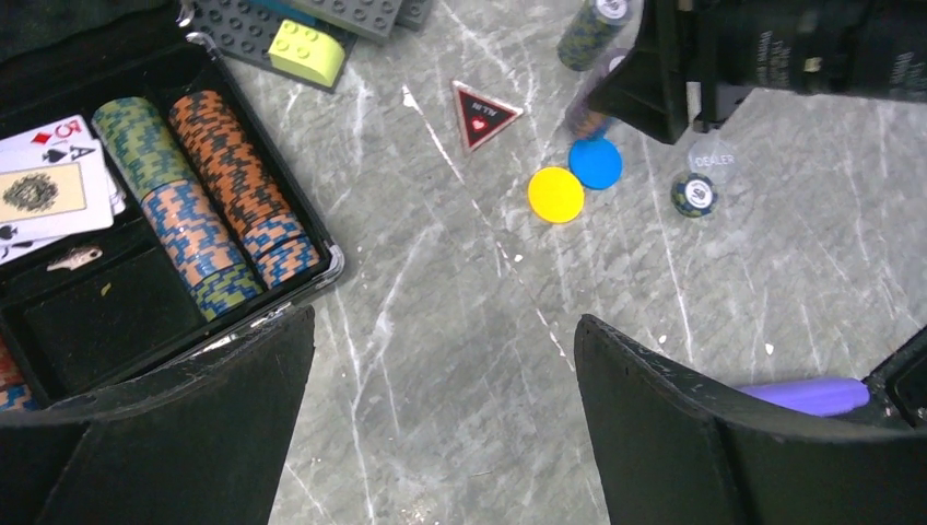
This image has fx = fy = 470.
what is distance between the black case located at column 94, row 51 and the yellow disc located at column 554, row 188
35.0 centimeters

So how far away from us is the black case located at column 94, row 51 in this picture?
31.9 centimeters

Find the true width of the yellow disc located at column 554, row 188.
5.0 centimeters

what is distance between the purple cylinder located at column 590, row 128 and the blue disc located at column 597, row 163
3.6 centimeters

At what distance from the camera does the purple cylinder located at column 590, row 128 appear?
39.3 centimeters

